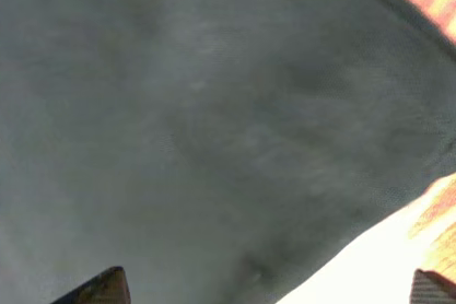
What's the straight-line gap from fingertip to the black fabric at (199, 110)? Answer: Something like 7.5 cm.
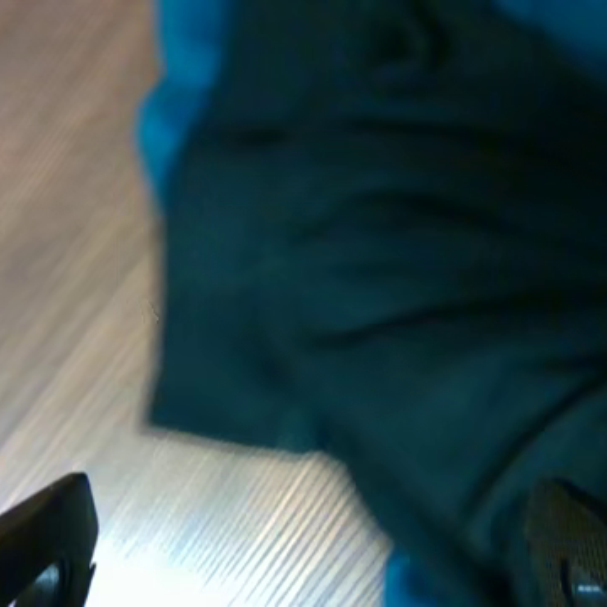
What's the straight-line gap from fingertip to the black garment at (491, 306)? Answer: Something like 10.2 cm.
